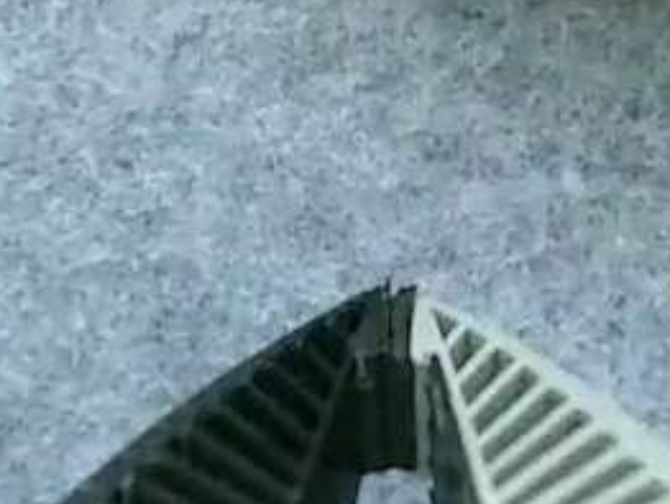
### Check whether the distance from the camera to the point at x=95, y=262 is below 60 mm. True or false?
False.

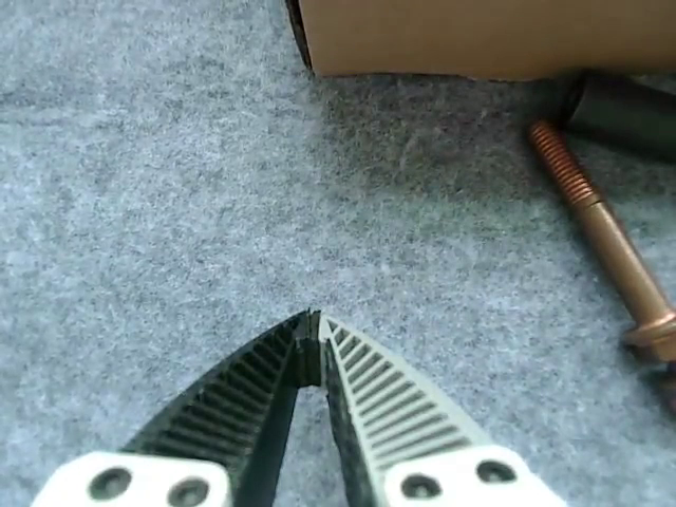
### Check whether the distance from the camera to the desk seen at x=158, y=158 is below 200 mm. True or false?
True.

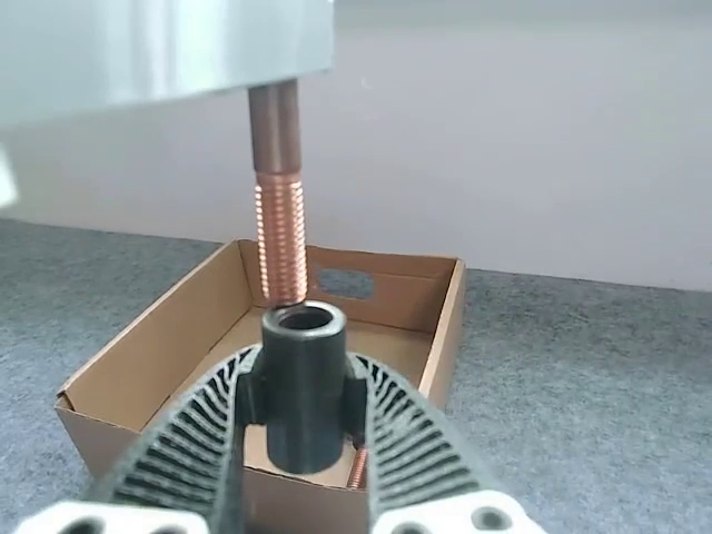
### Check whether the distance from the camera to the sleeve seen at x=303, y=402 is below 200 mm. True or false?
True.

